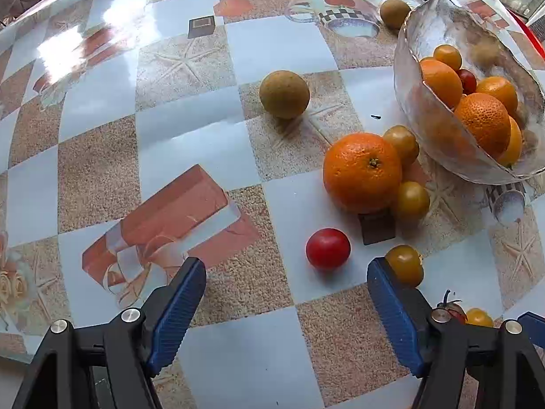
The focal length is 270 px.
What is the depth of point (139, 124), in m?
0.143
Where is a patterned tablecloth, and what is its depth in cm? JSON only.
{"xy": [108, 109], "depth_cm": 14.4}
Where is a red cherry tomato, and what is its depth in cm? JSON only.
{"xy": [327, 249], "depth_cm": 11.6}
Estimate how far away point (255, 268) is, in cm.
12.7
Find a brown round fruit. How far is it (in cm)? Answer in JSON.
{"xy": [284, 94], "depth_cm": 13.1}
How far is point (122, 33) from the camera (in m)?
0.163
